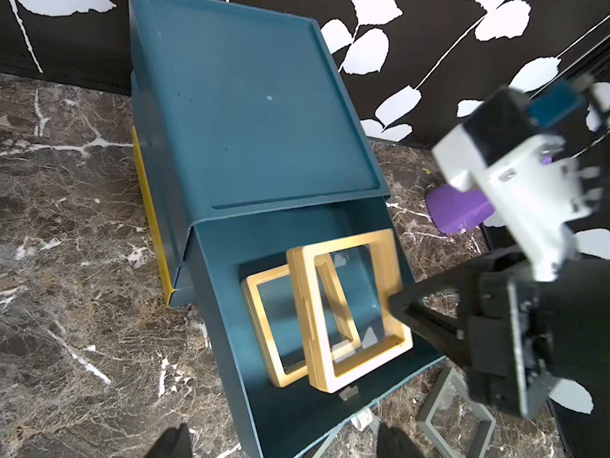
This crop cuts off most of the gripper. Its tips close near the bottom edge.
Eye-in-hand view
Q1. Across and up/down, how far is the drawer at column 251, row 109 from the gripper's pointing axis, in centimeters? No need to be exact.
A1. The in-plane displacement from the gripper axis to the drawer at column 251, row 109 amounts to 3 cm to the left and 7 cm up.

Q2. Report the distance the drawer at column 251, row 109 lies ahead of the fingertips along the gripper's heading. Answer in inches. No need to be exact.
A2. About 9 in.

